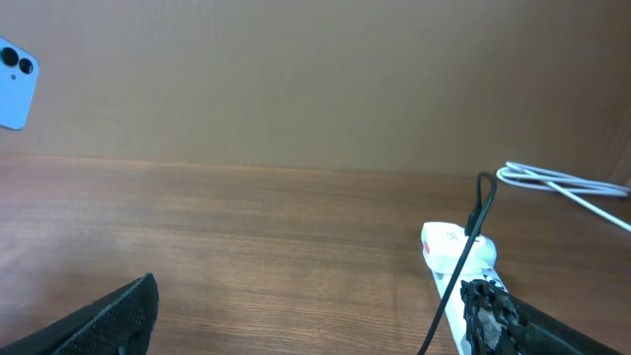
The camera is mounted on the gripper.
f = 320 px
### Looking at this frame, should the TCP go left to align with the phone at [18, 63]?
yes

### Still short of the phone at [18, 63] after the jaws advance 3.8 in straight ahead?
yes

